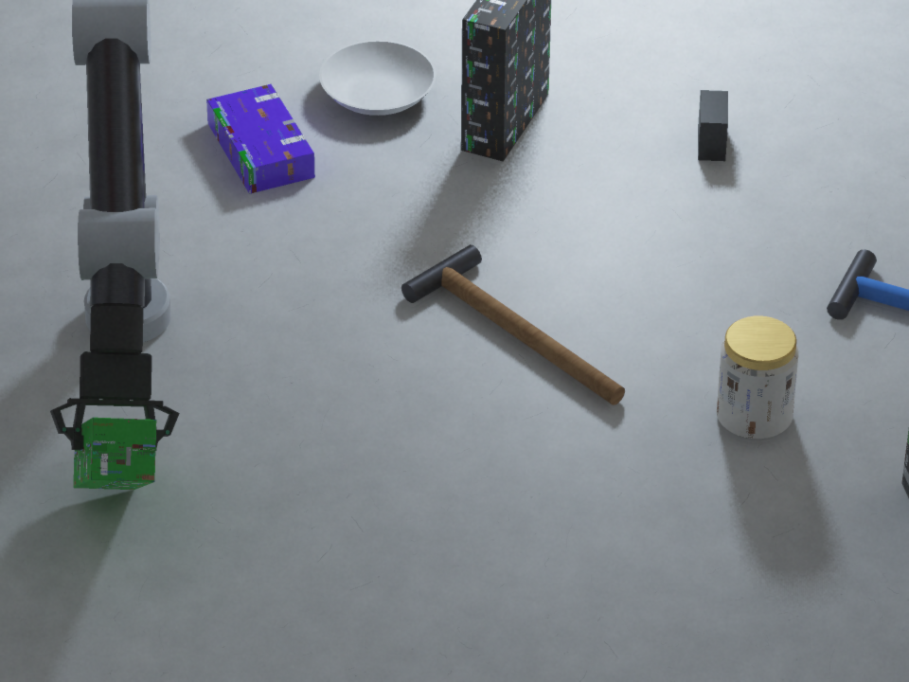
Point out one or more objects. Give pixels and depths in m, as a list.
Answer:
- bowl (377,77): 4.559 m
- box (503,72): 4.338 m

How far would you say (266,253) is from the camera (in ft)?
14.073

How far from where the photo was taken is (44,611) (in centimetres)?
382.0

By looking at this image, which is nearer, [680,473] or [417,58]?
[680,473]

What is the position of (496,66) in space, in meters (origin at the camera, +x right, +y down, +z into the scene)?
(0.053, -0.343, 4.336)

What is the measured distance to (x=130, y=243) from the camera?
3.858m

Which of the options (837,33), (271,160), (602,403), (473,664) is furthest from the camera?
(837,33)

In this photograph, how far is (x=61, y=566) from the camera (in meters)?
3.872

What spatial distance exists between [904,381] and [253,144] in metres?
0.888

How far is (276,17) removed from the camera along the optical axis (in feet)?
15.307

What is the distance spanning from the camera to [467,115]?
440.5cm

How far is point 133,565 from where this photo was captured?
12.711 feet

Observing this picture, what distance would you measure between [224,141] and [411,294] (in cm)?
38.1

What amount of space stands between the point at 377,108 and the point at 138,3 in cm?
60.5

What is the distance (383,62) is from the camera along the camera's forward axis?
4.567m

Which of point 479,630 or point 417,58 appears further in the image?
point 417,58

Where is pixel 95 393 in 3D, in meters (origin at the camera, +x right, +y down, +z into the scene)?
(-0.401, 0.059, 3.862)

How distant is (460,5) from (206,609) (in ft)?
3.874
